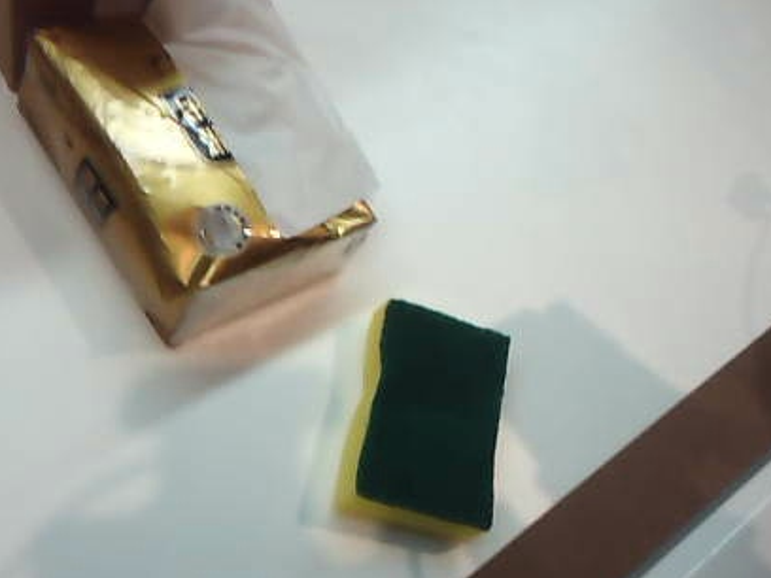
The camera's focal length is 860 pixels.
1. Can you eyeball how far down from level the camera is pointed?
56°
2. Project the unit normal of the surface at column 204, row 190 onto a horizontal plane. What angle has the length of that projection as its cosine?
77°
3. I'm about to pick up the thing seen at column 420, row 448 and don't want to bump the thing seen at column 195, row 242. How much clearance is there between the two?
3.0 centimetres
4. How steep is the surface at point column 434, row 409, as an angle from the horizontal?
4°
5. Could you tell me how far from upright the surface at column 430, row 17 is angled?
90°
